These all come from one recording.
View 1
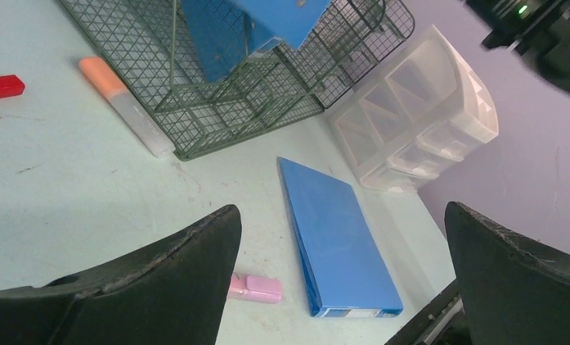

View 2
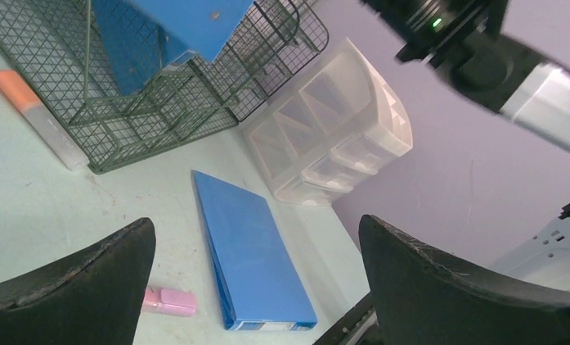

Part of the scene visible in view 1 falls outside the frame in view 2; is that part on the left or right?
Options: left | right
left
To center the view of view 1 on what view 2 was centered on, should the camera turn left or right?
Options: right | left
right
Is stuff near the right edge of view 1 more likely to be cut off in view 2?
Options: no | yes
no
